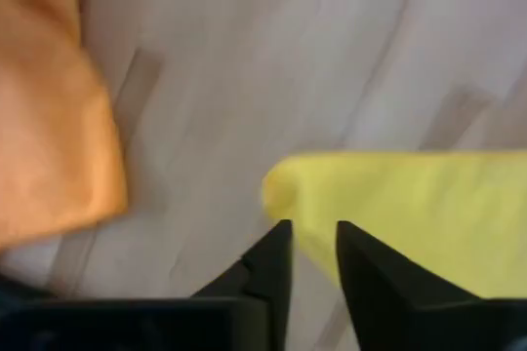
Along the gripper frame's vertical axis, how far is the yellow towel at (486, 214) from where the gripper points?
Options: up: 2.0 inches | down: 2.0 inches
down: 2.0 inches

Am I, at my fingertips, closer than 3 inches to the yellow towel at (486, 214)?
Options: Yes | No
No

